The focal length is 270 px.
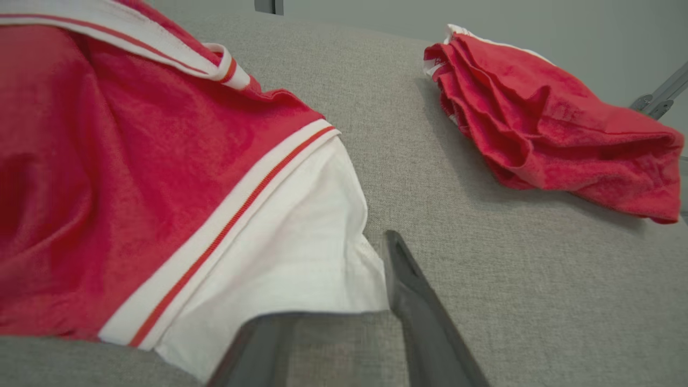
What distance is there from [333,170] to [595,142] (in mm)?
144

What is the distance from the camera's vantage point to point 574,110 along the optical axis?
0.433 feet

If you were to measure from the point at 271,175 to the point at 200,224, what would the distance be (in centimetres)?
4.3

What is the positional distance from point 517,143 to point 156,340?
0.193m

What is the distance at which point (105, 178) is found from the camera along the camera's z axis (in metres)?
0.120

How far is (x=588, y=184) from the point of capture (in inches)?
6.08

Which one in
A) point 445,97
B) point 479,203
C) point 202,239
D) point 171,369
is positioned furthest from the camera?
point 445,97

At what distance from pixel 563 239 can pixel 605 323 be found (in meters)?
0.048

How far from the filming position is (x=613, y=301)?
0.141 m

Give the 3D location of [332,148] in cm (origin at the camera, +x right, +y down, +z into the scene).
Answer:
(-0.7, -4.1, 16.2)

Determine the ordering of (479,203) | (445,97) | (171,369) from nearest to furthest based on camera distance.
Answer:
1. (171,369)
2. (479,203)
3. (445,97)

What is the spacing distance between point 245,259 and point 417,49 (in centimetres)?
27.5

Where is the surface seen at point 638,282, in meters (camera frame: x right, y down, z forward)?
(0.178, 0.040, 0.151)

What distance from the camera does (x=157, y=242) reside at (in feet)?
0.386

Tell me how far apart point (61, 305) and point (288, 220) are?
0.097 meters

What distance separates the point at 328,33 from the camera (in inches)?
10.70

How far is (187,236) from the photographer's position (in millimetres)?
122

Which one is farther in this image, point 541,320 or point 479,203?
point 479,203

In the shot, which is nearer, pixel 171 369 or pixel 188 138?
pixel 171 369

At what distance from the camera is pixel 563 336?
0.127 m

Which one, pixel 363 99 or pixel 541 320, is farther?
pixel 363 99

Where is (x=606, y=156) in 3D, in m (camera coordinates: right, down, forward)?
(0.156, -0.035, 0.151)

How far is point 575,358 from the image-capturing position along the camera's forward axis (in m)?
0.123
